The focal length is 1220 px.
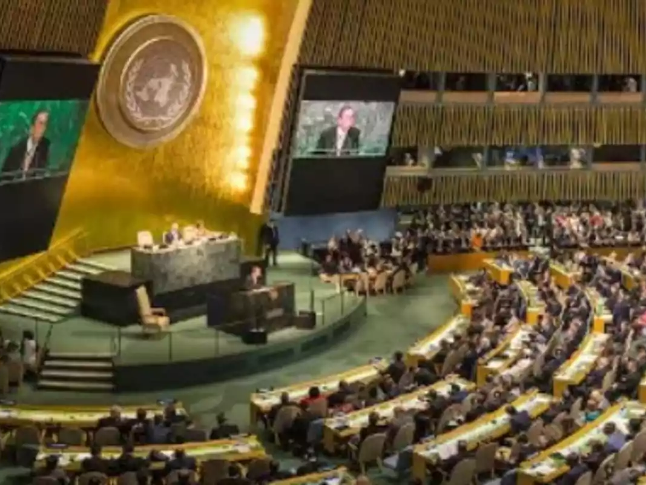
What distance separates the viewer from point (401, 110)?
32.7 meters

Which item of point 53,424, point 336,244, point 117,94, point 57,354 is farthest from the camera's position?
point 336,244

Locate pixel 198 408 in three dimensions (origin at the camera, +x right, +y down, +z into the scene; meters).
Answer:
(-2.12, 2.83, 20.89)

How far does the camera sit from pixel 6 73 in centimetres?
2079

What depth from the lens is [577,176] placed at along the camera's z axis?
115ft

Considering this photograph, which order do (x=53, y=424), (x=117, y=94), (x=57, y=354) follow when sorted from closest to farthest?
(x=53, y=424) < (x=57, y=354) < (x=117, y=94)

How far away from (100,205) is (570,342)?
442 inches

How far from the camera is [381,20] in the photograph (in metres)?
29.6

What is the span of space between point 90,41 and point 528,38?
1370 centimetres

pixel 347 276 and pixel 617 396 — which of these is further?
pixel 347 276

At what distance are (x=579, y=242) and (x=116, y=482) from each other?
20.6 m

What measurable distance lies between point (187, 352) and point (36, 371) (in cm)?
274

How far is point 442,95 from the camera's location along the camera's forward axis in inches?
1312

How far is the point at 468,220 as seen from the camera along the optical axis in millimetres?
34229

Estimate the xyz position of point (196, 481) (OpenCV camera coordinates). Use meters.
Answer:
(-1.55, 2.91, 14.94)

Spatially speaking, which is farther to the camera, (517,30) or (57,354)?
(517,30)

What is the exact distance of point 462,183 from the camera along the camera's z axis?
3439 cm

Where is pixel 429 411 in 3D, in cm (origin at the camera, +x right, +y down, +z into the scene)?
(158, 252, 1815)

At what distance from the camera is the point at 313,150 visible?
28705mm

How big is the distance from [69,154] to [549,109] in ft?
51.4

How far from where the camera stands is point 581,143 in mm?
34587

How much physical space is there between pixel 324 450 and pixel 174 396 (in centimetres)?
444

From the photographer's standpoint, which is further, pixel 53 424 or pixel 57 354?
pixel 57 354
